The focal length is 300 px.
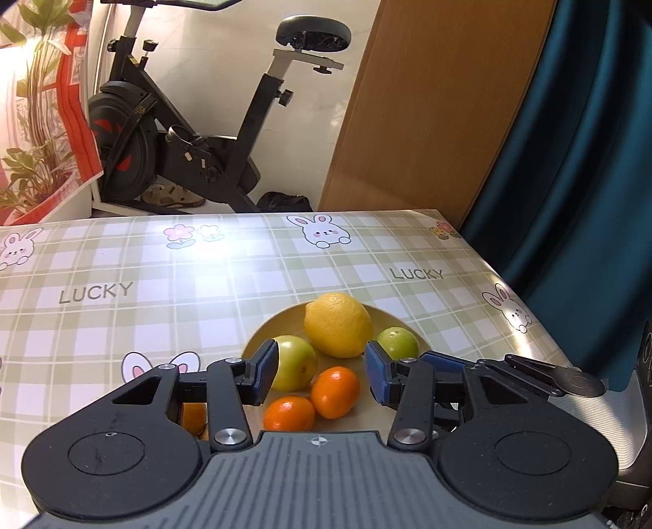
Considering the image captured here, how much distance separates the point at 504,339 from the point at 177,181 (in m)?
1.095

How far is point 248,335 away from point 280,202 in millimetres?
1007

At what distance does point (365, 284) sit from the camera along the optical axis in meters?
0.369

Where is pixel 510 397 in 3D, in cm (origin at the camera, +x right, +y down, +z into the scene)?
(5.7, 3.7, 7.3)

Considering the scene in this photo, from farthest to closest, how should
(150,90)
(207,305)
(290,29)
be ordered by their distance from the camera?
(150,90)
(290,29)
(207,305)

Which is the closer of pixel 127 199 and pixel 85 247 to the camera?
pixel 85 247

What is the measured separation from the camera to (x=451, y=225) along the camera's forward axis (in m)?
0.577

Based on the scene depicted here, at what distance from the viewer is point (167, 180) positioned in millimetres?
1071

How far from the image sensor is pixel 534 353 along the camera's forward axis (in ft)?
1.120

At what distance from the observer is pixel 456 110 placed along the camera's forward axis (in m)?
0.457

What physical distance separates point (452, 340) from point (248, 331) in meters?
0.231

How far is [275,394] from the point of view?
0.235 metres

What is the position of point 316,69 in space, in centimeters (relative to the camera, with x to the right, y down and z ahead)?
(-0.7, -57.0, 70.6)

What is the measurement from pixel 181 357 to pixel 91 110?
1.105 m

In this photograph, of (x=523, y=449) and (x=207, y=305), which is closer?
(x=523, y=449)

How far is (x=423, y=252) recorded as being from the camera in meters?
0.456

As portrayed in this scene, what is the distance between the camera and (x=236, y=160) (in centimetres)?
91.0

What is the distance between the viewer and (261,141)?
1.194 metres

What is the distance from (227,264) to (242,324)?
0.288 feet

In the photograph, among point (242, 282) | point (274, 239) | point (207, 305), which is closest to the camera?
point (207, 305)

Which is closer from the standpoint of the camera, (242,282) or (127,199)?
(242,282)

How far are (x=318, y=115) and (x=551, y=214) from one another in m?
1.018

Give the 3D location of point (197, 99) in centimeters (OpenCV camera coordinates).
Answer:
(-50.8, -73.0, 104.1)
